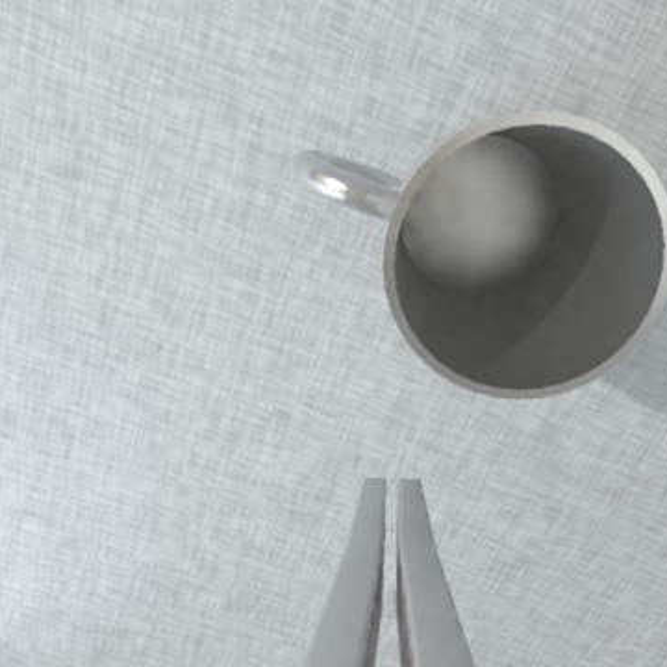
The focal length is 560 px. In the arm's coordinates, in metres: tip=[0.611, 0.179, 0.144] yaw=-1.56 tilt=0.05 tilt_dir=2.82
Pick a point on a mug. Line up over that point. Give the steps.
Mug: at (515, 249)
Going straight down, the gripper lands at: (400, 326)
Error right in the image ≈ 0.052 m
Error up in the image ≈ 0.039 m
Image right, in the arm's axes = (cos(yaw), sin(yaw)) = (cos(-1.56), sin(-1.56)) = (0.011, -1.000)
Image up, in the arm's axes = (-sin(yaw), cos(yaw)) = (1.000, 0.011)
Move = error right × image right + error up × image up = 0.052 × (0.011, -1.000) + 0.039 × (1.000, 0.011) = (0.040, -0.052) m
Goal = tip + move = (0.611, 0.179) + (0.040, -0.052) = (0.651, 0.127) m
Length of the move = √(0.040² + (-0.052)²) = 0.066 m
Lined up before the move (within 0.02 m)? 0.066 ≥ 0.02, so no
